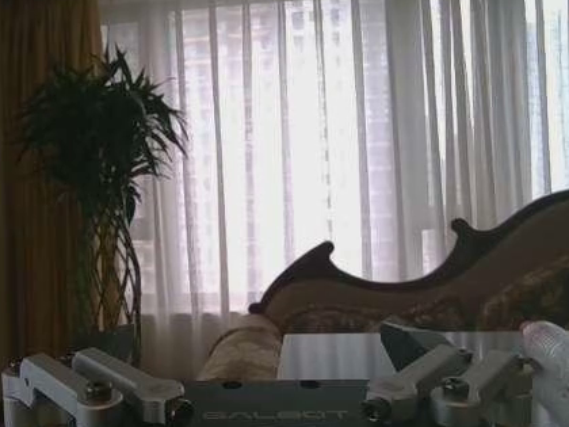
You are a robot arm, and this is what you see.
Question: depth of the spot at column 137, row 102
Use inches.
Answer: around 77.7in

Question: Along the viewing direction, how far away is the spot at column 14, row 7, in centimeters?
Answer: around 275.0cm

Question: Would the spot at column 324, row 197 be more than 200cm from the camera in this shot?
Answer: yes

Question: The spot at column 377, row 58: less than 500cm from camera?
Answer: yes

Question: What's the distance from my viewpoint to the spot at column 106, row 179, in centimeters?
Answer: around 216.1cm

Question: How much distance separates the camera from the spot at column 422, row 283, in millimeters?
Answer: around 2309mm

